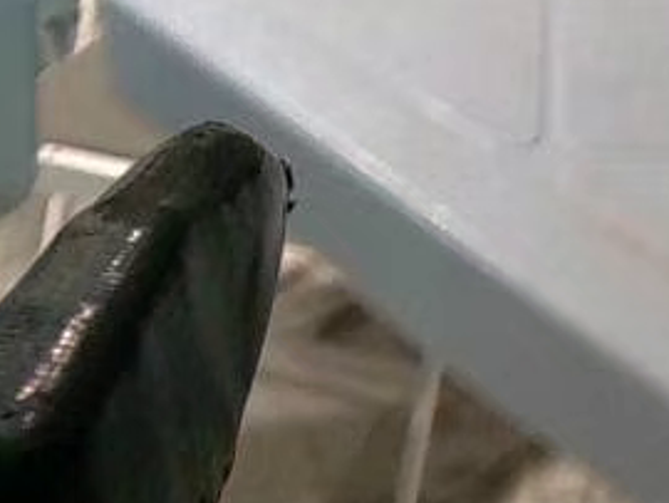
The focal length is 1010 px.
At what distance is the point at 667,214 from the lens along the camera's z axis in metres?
0.258

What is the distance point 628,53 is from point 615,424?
0.497 ft

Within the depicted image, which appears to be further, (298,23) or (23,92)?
(23,92)

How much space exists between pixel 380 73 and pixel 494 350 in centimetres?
10.2

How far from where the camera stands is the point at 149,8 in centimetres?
33.0

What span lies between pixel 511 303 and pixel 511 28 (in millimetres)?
134

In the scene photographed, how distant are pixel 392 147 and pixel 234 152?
0.185m

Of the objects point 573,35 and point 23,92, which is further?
point 23,92

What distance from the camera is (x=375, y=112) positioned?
29.0cm

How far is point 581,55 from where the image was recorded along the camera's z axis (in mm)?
323

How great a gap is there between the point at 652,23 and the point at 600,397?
174 mm

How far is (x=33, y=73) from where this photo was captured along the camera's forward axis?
2.215 ft

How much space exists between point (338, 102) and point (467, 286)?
7.6cm

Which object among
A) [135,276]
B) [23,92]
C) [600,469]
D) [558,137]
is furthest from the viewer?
[23,92]

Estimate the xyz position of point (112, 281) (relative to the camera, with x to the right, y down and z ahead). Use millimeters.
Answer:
(-15, 2, 72)

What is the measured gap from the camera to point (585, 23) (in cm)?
34.1

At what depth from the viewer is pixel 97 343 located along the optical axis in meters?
0.068

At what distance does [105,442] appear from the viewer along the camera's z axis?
0.067m

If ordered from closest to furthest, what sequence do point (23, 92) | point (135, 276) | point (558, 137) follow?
point (135, 276)
point (558, 137)
point (23, 92)

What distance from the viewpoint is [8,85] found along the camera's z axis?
672mm

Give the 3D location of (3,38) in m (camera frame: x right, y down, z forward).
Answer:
(-0.201, -0.132, 0.656)

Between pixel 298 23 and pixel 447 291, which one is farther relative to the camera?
pixel 298 23

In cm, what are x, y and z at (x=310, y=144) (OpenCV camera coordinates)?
(-0.6, -2.9, 27.8)
